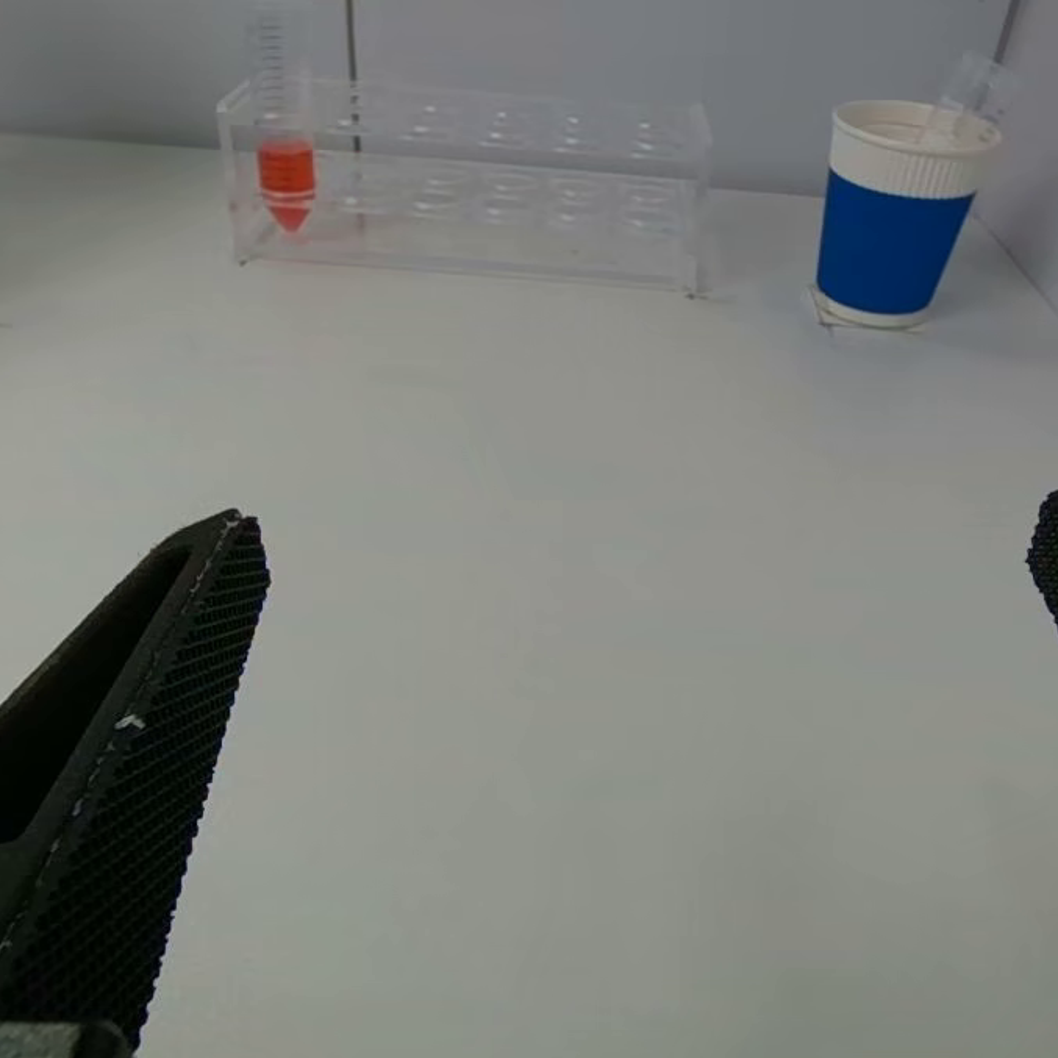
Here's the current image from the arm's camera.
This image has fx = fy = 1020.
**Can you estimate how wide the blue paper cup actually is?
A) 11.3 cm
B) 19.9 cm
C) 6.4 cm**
C) 6.4 cm

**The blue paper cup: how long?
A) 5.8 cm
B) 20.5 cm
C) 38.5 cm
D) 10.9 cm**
D) 10.9 cm

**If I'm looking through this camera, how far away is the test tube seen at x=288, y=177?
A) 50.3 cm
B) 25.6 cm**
A) 50.3 cm

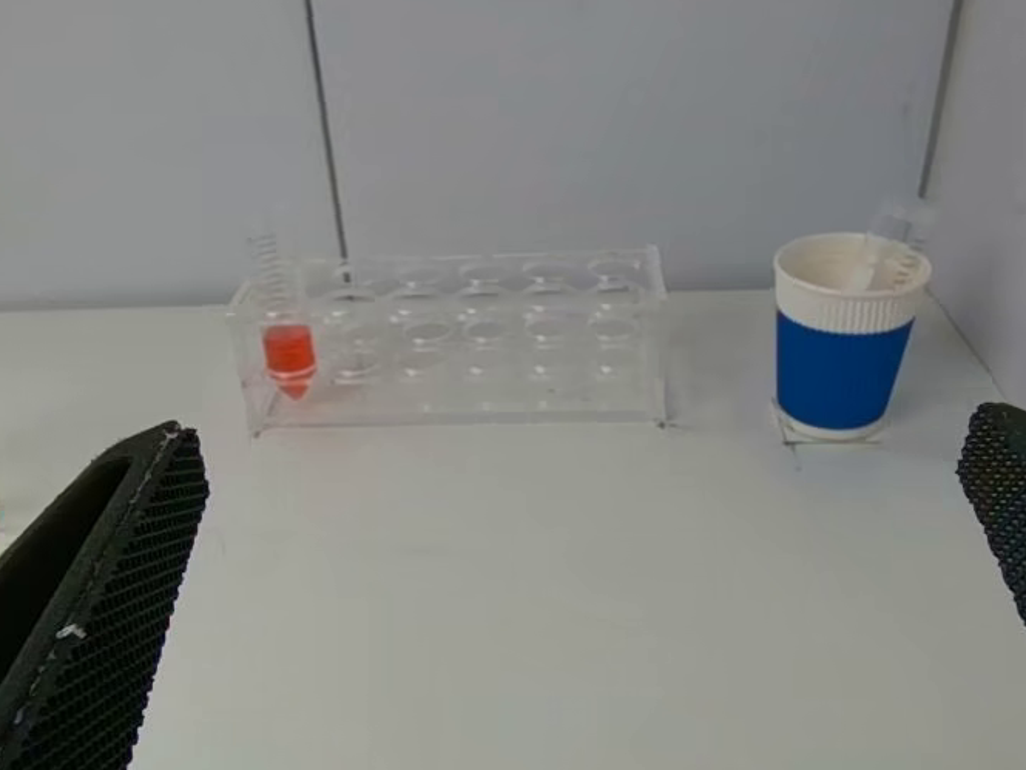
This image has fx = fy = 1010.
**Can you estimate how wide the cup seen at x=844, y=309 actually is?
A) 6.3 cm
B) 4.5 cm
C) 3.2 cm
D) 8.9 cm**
A) 6.3 cm

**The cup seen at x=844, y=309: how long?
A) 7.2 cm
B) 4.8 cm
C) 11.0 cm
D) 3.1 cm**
C) 11.0 cm

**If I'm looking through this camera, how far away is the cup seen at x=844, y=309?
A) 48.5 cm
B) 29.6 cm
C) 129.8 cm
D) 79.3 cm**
A) 48.5 cm

